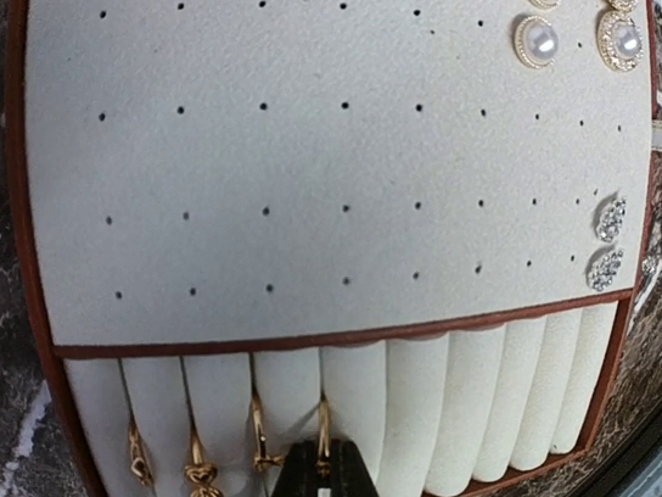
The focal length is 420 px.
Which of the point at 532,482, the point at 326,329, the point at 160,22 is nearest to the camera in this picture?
the point at 160,22

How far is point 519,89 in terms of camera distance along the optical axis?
0.254 ft

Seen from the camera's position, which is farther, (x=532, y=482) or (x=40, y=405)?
(x=532, y=482)

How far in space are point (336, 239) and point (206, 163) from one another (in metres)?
0.027

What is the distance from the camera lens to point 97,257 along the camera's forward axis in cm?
6.8

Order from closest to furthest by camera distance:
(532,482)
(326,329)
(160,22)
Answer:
1. (160,22)
2. (326,329)
3. (532,482)

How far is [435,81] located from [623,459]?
0.731 ft

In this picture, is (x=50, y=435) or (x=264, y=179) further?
(x=50, y=435)

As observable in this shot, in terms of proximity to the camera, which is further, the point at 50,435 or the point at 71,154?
the point at 50,435

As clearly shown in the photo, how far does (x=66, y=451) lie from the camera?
0.100 m

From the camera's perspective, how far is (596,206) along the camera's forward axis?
0.089 metres

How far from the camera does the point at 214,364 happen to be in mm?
79

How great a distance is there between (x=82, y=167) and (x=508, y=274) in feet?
0.292

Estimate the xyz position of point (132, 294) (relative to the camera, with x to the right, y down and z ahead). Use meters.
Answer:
(-0.037, 0.009, 0.071)

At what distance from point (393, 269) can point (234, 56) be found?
4.9 centimetres

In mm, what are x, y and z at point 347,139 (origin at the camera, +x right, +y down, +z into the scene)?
(3, -19, 73)

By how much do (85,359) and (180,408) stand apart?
0.022 meters

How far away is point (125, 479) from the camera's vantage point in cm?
8.3

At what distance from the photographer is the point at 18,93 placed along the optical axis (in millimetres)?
57

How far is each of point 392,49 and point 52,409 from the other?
0.414 feet

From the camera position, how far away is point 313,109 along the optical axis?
0.070 metres

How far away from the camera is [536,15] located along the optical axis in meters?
0.073

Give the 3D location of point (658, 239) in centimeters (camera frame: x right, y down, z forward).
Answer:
(13.0, -0.3, 13.1)
